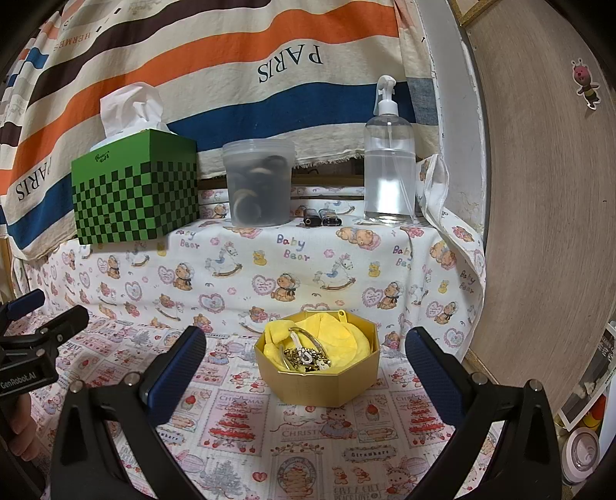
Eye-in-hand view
Operator: How far off is the gold octagonal cardboard box at (320, 385) from whoever took this picture (centimetres)?
Robot: Approximately 17.2 centimetres
Operator: Work out how far the printed bench cloth at (270, 442) is from the tangled metal jewelry at (306, 356). In centimetres, please.
Robot: Approximately 9.8 centimetres
Operator: So how far is pixel (265, 155) from the gold octagonal cardboard box at (320, 385) (centimetres)?
Robot: Approximately 24.0 centimetres
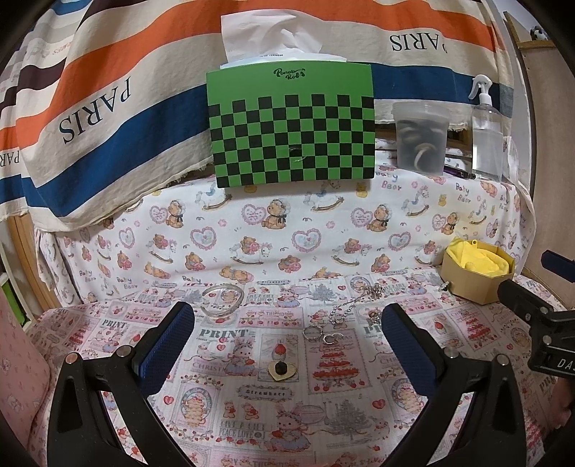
Operator: How far off is the table cloth at (252, 402) from whoever took this picture (centimetres)?
Robot: Approximately 14.0 centimetres
Operator: Work out how far pixel (179, 78) is from the tiny pink earring at (374, 317). In centimetres, please.
Robot: Approximately 37.4 centimetres
Operator: So how far is the table cloth at (252, 402) from pixel (115, 140) (centimetres)?
Robot: Approximately 32.9 centimetres
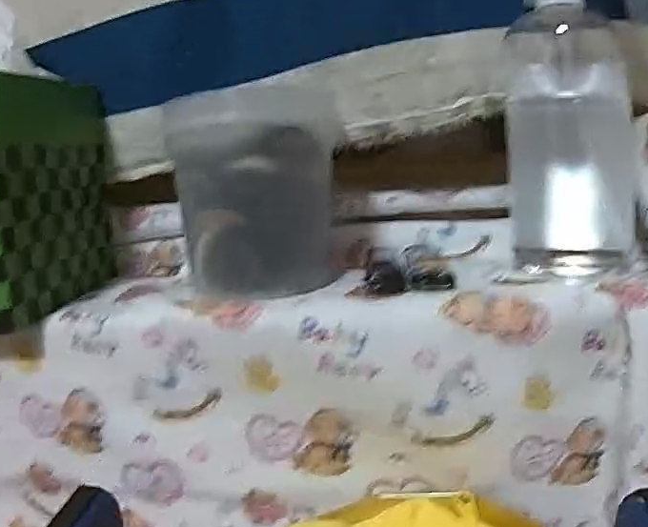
Operator: How far off is pixel (278, 208) from whoever took this picture (centimetres)?
Robot: Approximately 28.7 centimetres
Operator: Work out how far pixel (2, 159) is from the frosted plastic cup at (252, 194). In centimetres, please.
Robot: Approximately 13.1 centimetres
Operator: So how far is pixel (501, 283) from pixel (235, 27) (centimetres)?
Robot: Approximately 23.4 centimetres
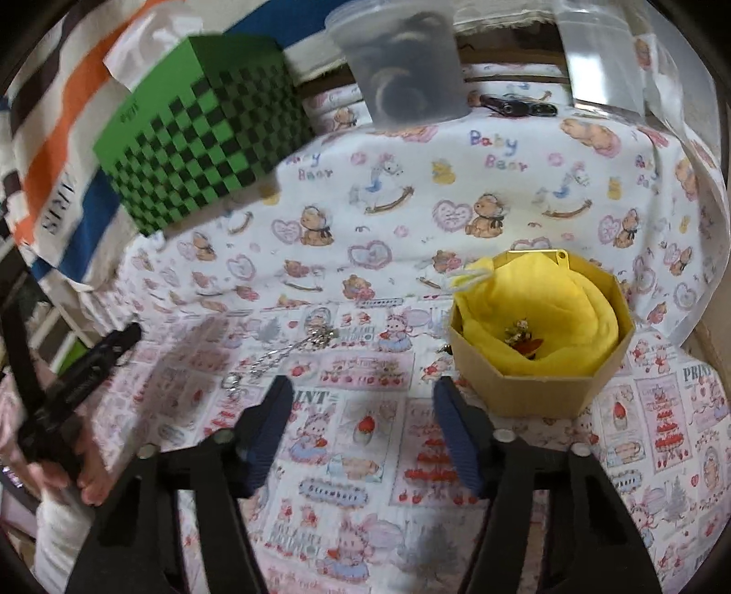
Operator: How far off is pixel (378, 125) from whoever took this picture (centimetres)?
Robot: Approximately 17.9 centimetres
Operator: Work out how far the translucent tub at (402, 69) is from the octagonal tan box at (544, 389). In centimetres, please.
Robot: Approximately 20.9 centimetres
Operator: So how far is pixel (144, 321) from pixel (242, 424) (centimetres)?
Robot: Approximately 48.3 centimetres
